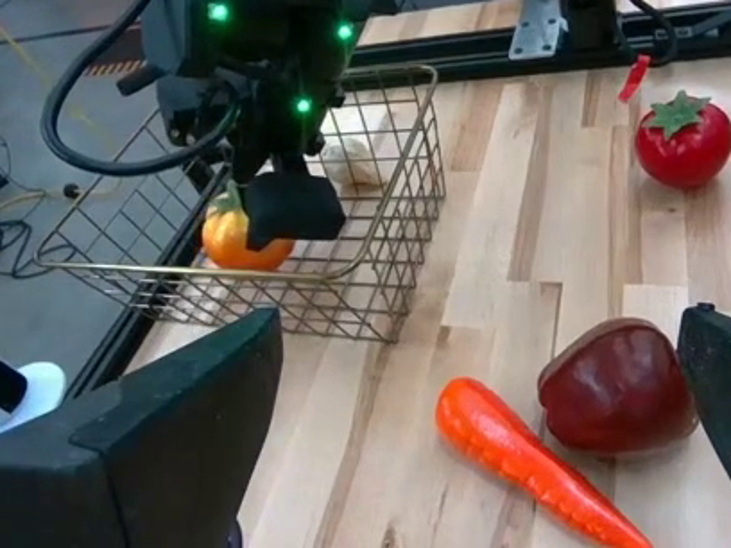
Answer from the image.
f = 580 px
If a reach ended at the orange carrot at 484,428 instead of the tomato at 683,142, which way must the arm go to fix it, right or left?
right
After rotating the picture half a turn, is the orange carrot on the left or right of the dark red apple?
right
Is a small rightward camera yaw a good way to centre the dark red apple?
yes
